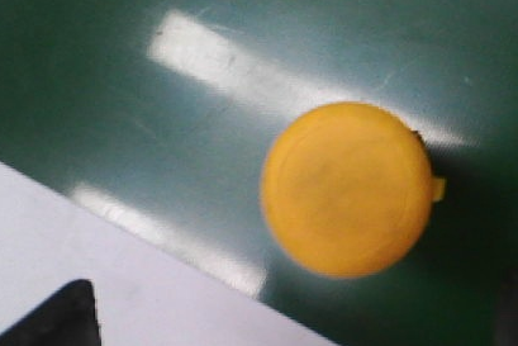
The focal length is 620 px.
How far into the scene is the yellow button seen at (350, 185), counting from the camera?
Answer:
5 inches
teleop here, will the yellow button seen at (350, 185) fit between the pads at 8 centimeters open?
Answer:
yep
